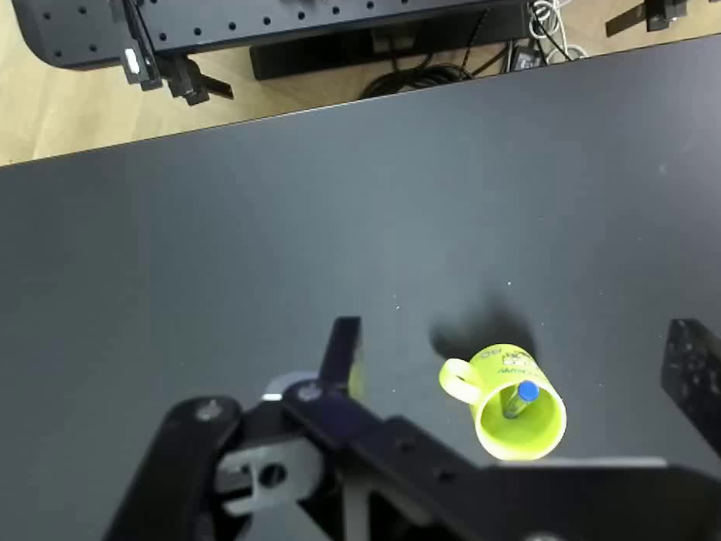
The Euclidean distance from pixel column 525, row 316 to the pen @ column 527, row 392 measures 12.3 centimeters.
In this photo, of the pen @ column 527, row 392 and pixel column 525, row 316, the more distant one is pixel column 525, row 316.
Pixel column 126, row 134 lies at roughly 144.8 centimeters from the camera.
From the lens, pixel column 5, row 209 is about 58.6 centimeters away.
